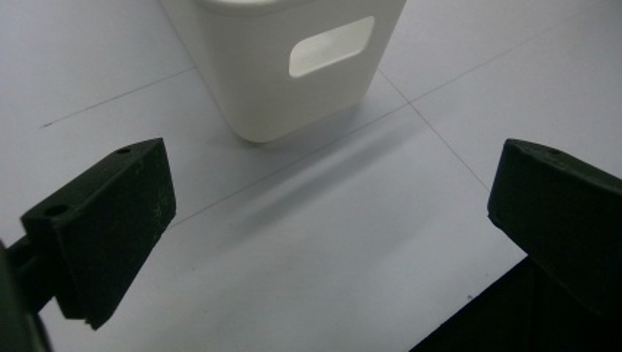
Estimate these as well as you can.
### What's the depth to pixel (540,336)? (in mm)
about 146 millimeters

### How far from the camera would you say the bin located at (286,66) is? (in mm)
about 129 millimeters

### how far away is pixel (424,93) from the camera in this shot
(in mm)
about 209 millimeters

